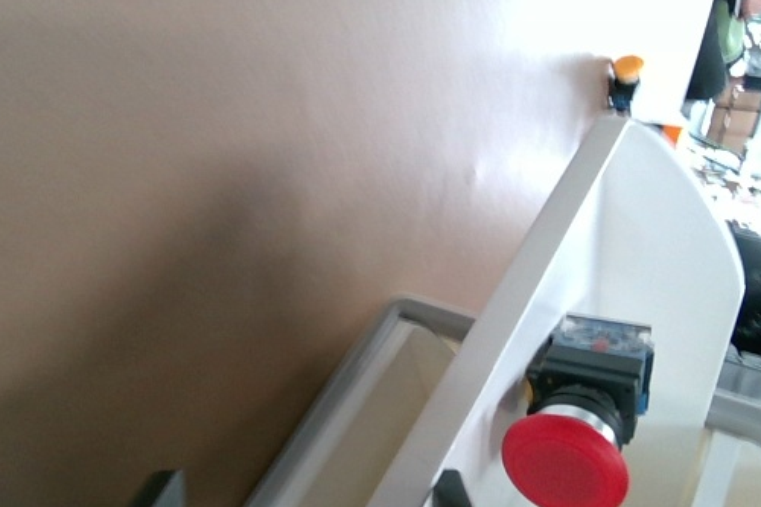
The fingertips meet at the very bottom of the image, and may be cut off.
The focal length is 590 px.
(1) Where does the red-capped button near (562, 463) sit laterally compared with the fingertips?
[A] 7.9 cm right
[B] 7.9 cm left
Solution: [A] 7.9 cm right
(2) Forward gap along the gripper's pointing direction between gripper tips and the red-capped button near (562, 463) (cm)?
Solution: 2.1 cm
